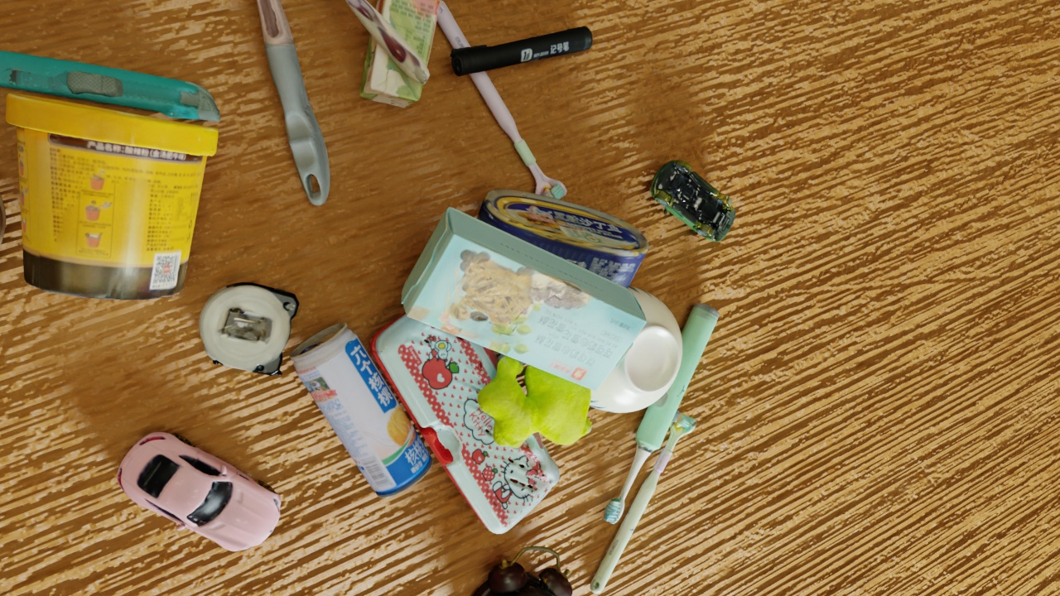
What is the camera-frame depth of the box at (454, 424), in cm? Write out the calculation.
Edge pixels: (402, 316), (529, 514)
Real size parallel to the image plane: about 19.2 cm
Size in the image = sqrt((529 - 402)^2 + (514 - 316)^2) = 235 px
Focal length: about 760 px
Distance from the camera = focal length * real size / size in the image = 760 * 19.2 / 235 = 62.1 cm
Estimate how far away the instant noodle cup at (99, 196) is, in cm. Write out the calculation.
Edge pixels: (17, 150), (216, 150)
Real size parallel to the image plane: about 12.9 cm
Size in the image = 216 - 17 = 199 px
Distance from the camera = focal length * real size / size in the image = 760 * 12.9 / 199 = 49.3 cm
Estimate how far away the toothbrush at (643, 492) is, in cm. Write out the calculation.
Edge pixels: (689, 416), (590, 590)
Real size parallel to the image plane: about 19.1 cm
Size in the image = sqrt((689 - 590)^2 + (590 - 416)^2) = 200 px
Distance from the camera = focal length * real size / size in the image = 760 * 19.1 / 200 = 72.6 cm
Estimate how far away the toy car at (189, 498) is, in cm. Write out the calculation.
Edge pixels: (125, 454), (272, 533)
Real size parallel to the image plane: about 12.4 cm
Size in the image = sqrt((272 - 125)^2 + (533 - 454)^2) = 167 px
Distance from the camera = focal length * real size / size in the image = 760 * 12.4 / 167 = 56.4 cm
